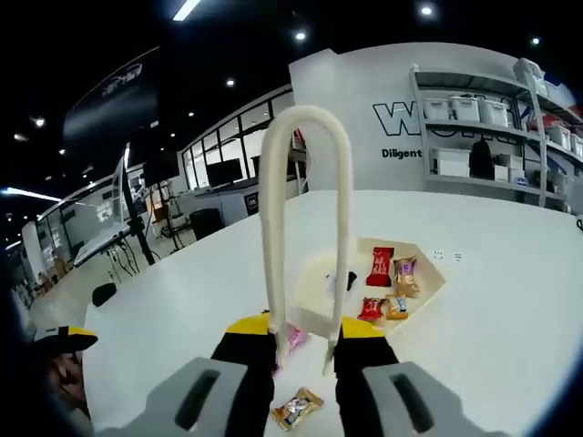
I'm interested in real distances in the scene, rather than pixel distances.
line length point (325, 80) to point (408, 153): 4.7 feet
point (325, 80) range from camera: 6.4 feet
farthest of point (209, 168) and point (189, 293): point (209, 168)
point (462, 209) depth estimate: 1.5 feet
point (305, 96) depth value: 7.1 feet
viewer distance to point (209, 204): 7.8 feet
